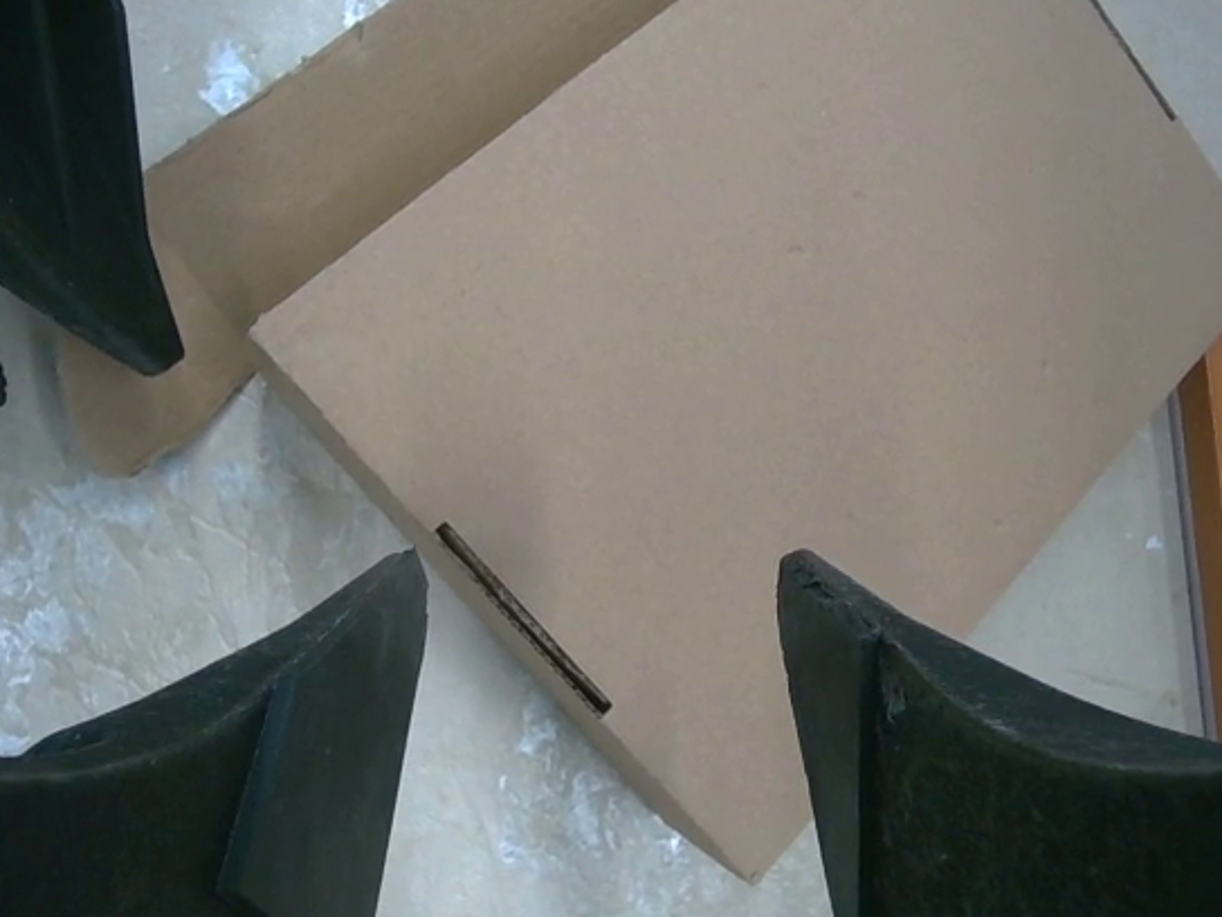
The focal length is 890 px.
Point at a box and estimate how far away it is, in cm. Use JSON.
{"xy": [839, 275], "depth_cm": 23.7}
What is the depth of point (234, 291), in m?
0.236
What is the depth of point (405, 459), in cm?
20.1
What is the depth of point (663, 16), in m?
0.226
